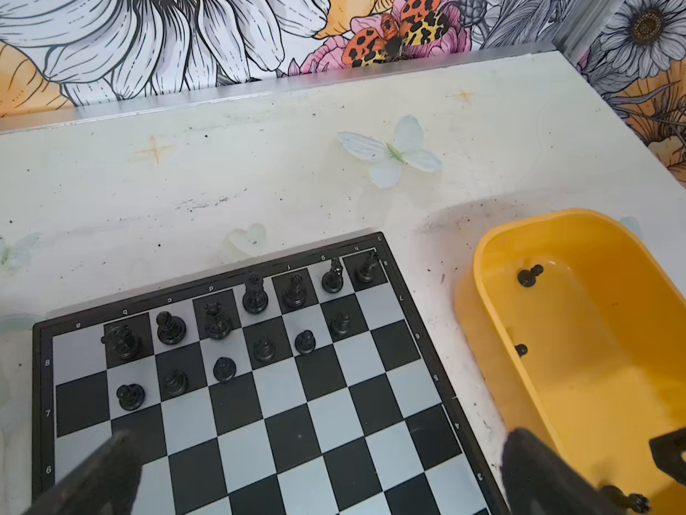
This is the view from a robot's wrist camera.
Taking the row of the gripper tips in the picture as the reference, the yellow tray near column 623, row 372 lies above it.
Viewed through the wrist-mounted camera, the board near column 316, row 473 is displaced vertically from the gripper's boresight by 6.0 in down.
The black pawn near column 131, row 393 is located 7.8 in from the end effector's fingertips.
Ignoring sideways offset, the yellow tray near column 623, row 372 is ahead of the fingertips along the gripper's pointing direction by 7.0 in.
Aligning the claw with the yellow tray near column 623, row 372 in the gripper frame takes 10.4 in right and 6.0 in down.
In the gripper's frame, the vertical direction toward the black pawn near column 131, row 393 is down.
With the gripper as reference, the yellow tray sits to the right.
